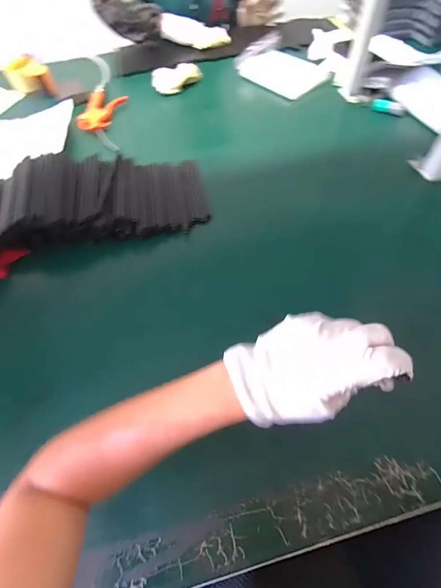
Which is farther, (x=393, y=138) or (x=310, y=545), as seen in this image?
(x=393, y=138)

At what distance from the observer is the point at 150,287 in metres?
0.682

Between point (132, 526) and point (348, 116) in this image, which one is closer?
point (132, 526)

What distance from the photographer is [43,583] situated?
186 millimetres

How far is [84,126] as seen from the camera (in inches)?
26.21

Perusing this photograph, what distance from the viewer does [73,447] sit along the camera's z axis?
0.782 ft

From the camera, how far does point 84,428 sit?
0.252 m

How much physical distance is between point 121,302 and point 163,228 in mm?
203

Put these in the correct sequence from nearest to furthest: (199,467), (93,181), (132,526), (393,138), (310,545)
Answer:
(310,545), (132,526), (199,467), (93,181), (393,138)

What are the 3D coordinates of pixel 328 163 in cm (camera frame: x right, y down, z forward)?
(25.9, -31.4, 71.9)

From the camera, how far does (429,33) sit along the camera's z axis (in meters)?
0.761

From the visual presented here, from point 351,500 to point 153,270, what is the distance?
0.547 m

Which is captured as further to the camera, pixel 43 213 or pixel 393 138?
pixel 393 138

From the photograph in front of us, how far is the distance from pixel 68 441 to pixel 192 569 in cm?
17.7

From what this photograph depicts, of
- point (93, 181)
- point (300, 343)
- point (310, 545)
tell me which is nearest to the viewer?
point (300, 343)

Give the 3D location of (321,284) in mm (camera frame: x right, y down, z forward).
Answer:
(255, -24, 756)

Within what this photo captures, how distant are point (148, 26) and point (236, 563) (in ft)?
3.618

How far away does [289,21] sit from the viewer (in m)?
0.891

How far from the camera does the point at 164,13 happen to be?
784mm

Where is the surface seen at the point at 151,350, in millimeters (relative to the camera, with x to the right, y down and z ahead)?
(-154, 125, 669)

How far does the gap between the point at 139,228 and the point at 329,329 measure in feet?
1.205

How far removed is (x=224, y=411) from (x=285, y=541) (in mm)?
169

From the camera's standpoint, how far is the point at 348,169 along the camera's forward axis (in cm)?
69.5
